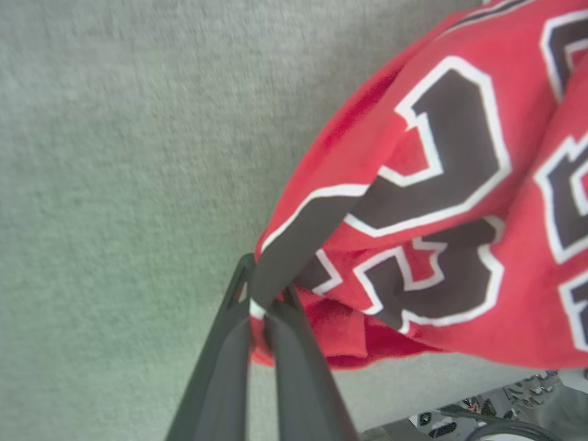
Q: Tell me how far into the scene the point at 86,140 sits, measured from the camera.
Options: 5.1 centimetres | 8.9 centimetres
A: 8.9 centimetres
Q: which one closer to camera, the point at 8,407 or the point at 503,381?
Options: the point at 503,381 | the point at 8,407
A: the point at 8,407
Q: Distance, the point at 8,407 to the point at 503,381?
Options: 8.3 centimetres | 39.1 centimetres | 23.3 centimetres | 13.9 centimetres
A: 23.3 centimetres
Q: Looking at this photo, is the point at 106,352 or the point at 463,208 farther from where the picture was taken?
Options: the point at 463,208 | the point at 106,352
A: the point at 106,352
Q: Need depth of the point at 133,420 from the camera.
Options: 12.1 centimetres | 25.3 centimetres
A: 12.1 centimetres
